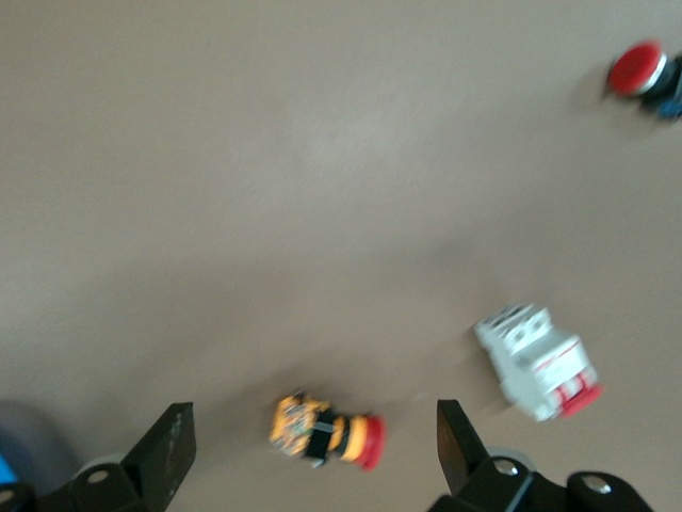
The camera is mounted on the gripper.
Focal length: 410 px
Q: Give me the direct distance from the orange-and-red push button at (326, 430) to the white circuit breaker at (537, 360). (Unit: cm) Number only.
A: 15.2
Q: what is distance of the white circuit breaker at (537, 360) to the camera
(Unit: cm) Number only.
A: 27.8
Q: What distance is the orange-and-red push button at (326, 430) from the camera at in cm? Number only.
A: 28.5
Q: Camera-to-red mushroom button at (640, 70) range in cm? Number only.
A: 31.5
Q: Does the camera see the spot at (153, 476) from a shorter distance than the spot at (356, 496)? (Y/N)
A: Y
